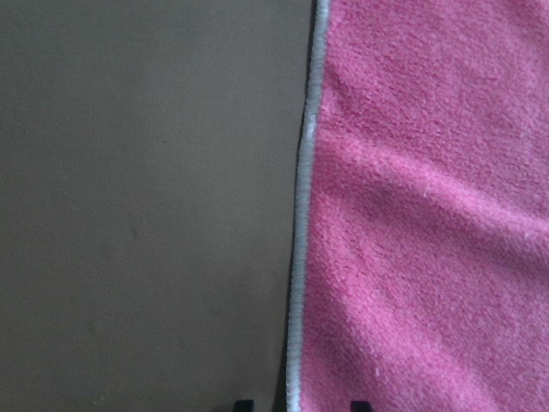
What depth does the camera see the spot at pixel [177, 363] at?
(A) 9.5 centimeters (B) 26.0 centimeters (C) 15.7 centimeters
(C)
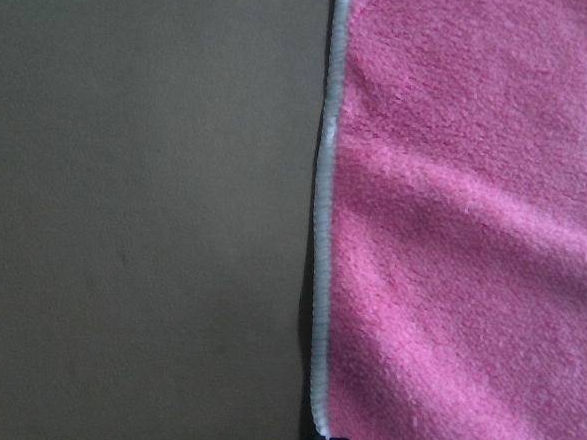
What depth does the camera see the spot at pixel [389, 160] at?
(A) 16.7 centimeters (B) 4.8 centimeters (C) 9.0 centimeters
(A)
